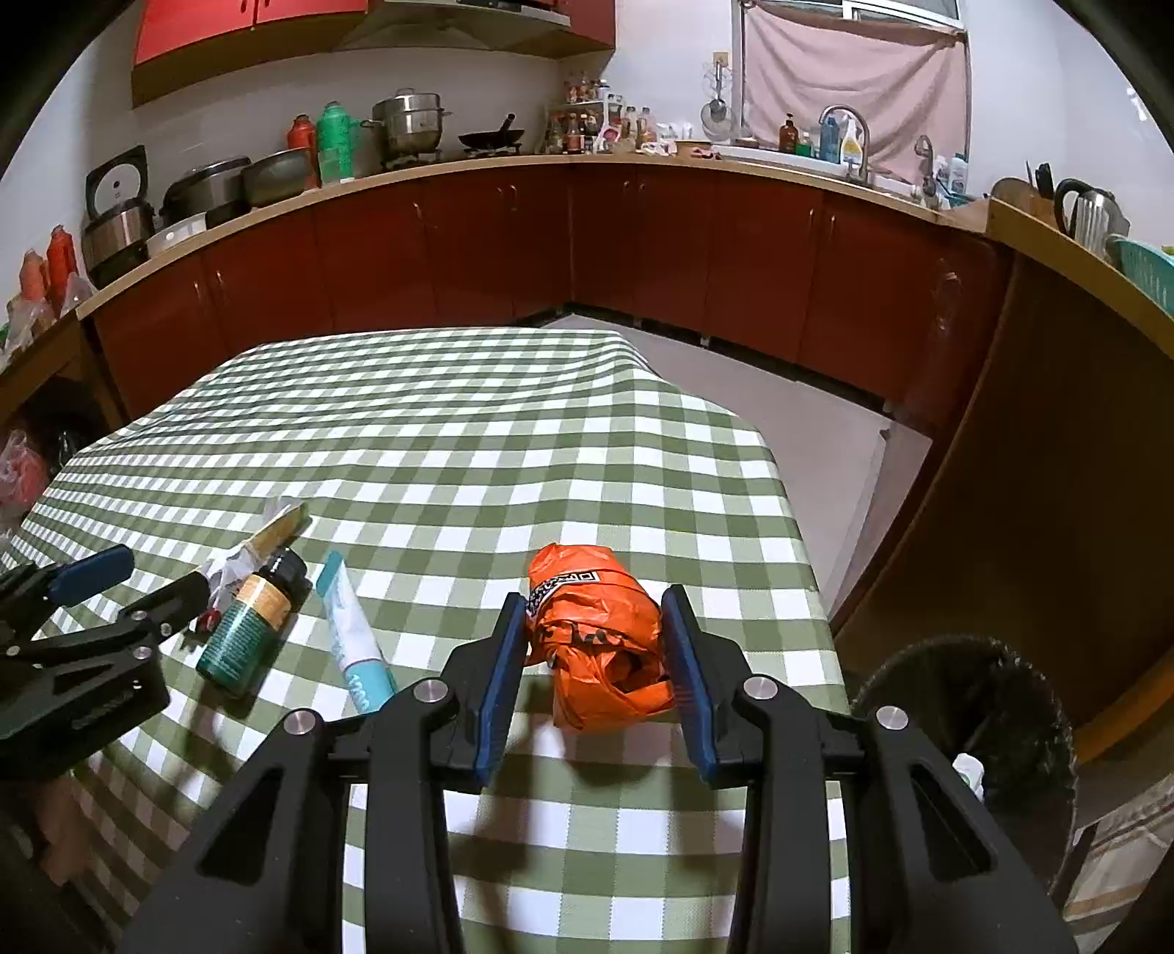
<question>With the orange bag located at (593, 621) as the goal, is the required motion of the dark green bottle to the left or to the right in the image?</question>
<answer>right</answer>
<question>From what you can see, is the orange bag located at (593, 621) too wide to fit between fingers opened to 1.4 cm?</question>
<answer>Yes</answer>
